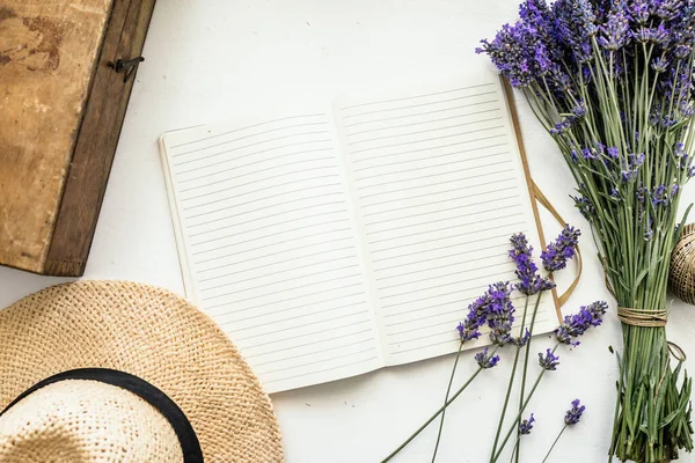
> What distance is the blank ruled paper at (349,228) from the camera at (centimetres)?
80.3 cm.
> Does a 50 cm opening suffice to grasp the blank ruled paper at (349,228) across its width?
Yes.
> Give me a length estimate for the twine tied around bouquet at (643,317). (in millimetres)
38 mm.
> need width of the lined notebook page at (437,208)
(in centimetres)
13.9 cm.
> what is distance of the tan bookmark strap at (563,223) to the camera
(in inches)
32.2 in.
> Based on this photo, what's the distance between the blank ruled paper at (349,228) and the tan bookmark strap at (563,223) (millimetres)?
175 mm.
